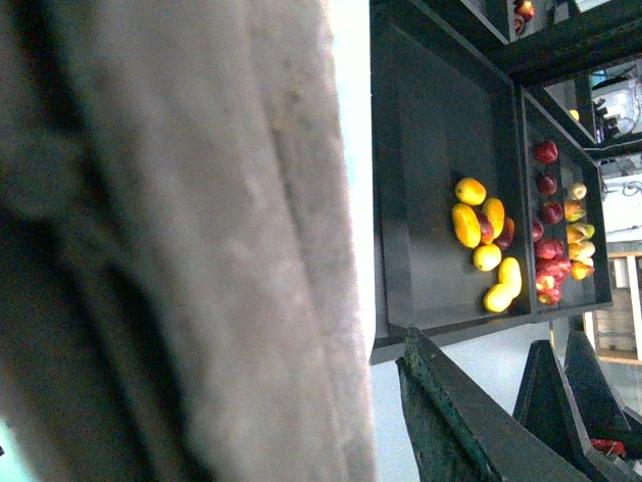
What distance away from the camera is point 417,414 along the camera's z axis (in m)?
0.083

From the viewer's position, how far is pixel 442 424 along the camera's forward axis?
74 mm

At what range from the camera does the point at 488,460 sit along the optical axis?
0.197 ft

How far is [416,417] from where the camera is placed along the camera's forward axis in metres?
0.083

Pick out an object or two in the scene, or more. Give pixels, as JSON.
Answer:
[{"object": "handle", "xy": [182, 243]}]

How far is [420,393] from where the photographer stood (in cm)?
8.3

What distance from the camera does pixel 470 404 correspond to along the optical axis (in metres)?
0.070

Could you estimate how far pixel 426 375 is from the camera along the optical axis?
8.1cm
